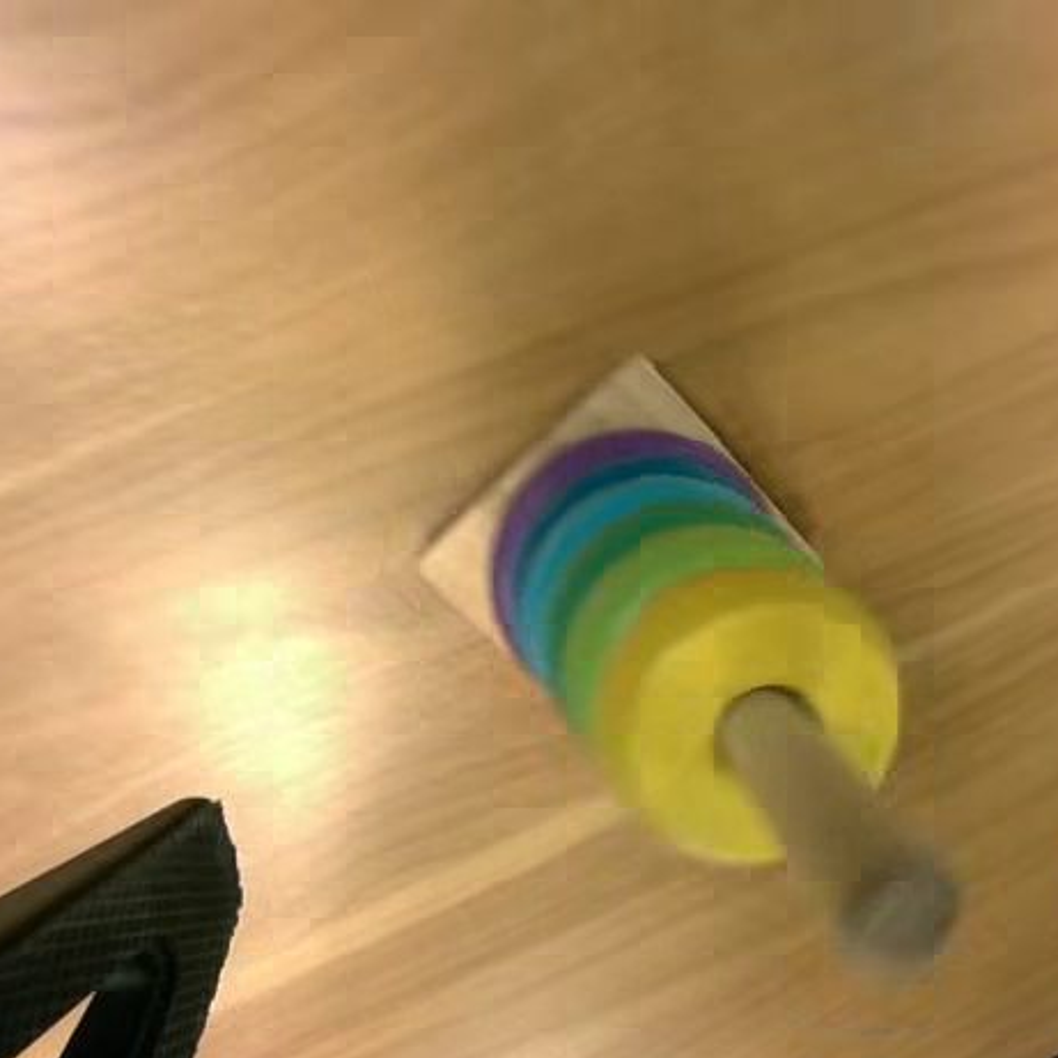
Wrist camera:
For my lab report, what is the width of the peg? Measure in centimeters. Approx. 1.3 cm.
